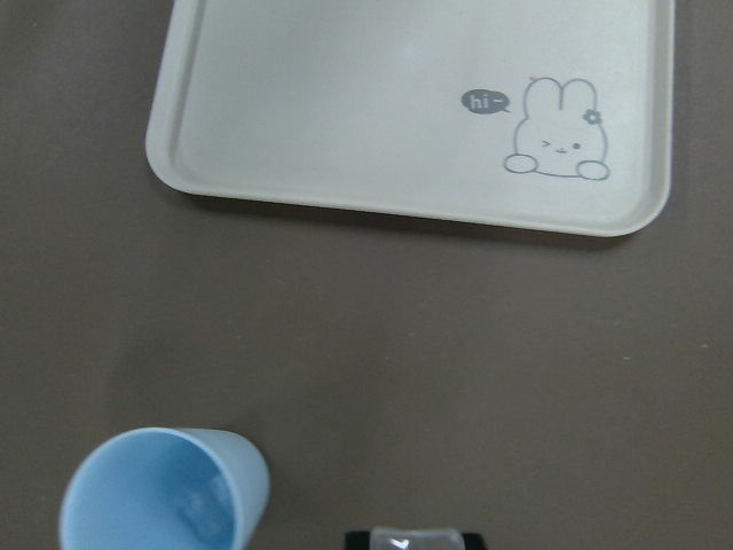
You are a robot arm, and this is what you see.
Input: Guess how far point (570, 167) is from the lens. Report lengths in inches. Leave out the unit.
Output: 12.2
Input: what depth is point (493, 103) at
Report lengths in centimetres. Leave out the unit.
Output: 32.1
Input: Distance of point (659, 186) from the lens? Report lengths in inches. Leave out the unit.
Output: 11.8
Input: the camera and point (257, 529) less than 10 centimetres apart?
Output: Nope.
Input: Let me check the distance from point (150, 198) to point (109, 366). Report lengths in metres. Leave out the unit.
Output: 0.104
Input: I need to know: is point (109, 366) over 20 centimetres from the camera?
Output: Yep.
